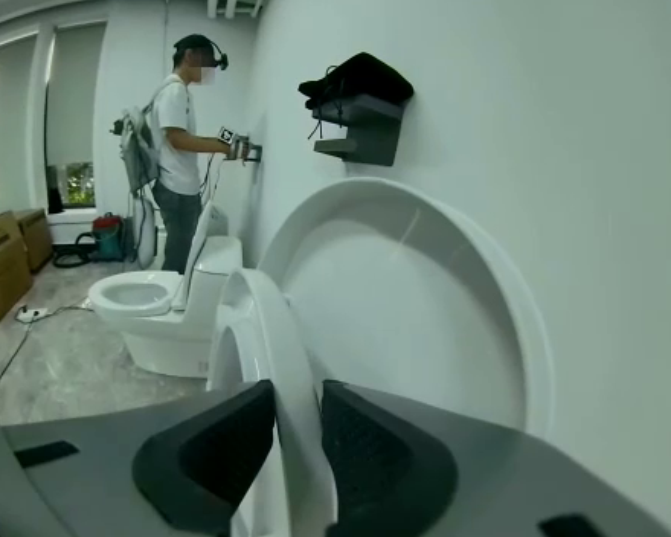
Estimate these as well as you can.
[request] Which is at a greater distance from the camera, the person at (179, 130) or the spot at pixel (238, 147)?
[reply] The spot at pixel (238, 147).
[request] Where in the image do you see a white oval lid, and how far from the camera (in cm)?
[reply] (423, 298), 14 cm
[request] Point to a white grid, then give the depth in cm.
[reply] No white grid in view, so I can't say.
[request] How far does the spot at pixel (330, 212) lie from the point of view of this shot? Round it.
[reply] 22 cm.
